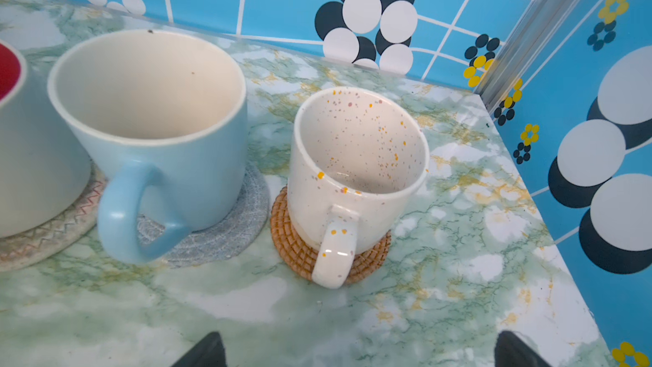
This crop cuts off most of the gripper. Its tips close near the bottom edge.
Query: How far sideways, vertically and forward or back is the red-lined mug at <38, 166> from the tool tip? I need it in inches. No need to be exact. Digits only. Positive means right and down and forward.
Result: -7, -1, 3
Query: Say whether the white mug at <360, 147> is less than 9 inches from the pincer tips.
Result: yes
